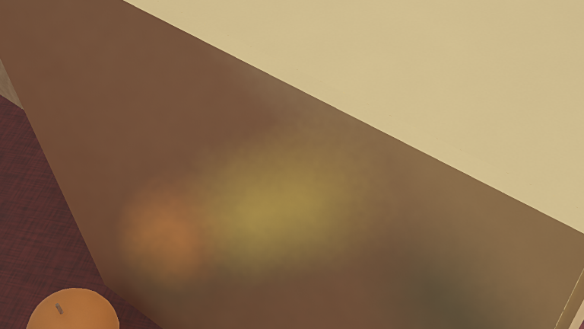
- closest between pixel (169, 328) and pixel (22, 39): pixel (22, 39)
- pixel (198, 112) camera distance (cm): 27.7
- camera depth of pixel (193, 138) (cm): 29.4
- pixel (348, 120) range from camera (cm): 21.9
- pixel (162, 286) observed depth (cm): 45.7
